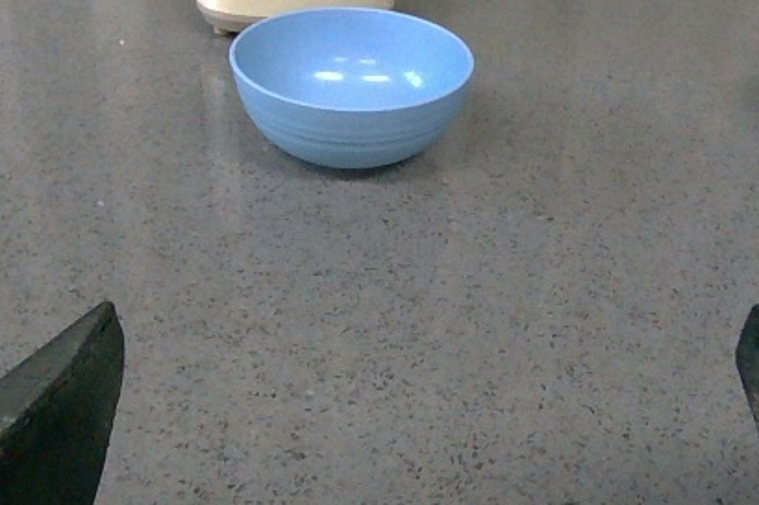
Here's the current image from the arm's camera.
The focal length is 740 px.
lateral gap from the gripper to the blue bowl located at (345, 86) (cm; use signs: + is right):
-1.4
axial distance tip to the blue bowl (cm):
34.9
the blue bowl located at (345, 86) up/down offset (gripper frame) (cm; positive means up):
-11.2
